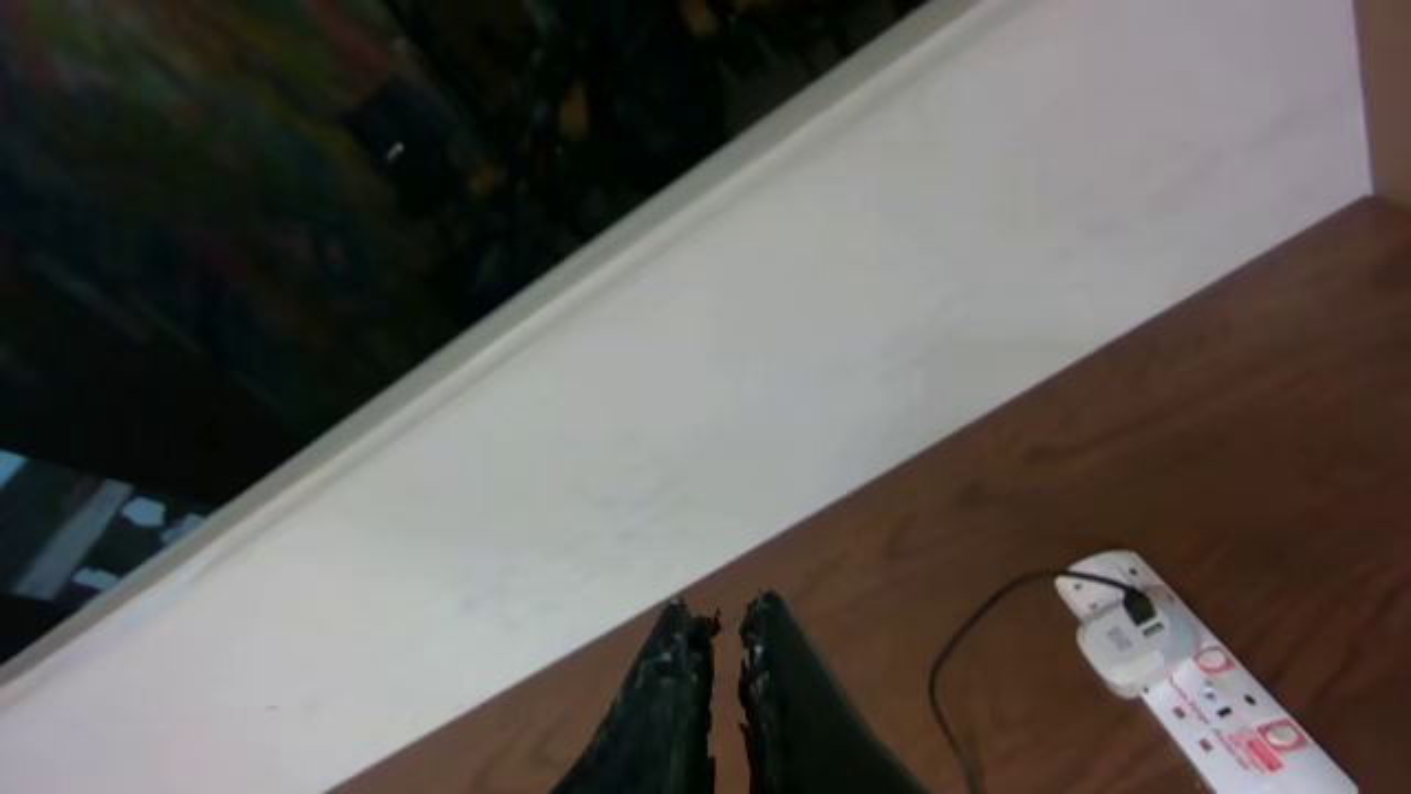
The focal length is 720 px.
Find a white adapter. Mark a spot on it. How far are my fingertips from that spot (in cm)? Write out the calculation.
Where the fingertips would meet: pixel (697, 656), depth ≈ 9.5 cm
White adapter: pixel (1134, 636), depth ≈ 48.7 cm
Ahead = object depth − fingertip depth = 48.7 − 9.5 = 39.2 cm
Right of the fingertips ≈ 30.0 cm
Down from the fingertips ≈ 13.2 cm
Distance = √(ahead² + right² + down²) = √(39.2² + 30.0² + 13.2²) = 51.1 cm
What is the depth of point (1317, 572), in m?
0.503
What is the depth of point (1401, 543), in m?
0.488
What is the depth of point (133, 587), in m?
0.718
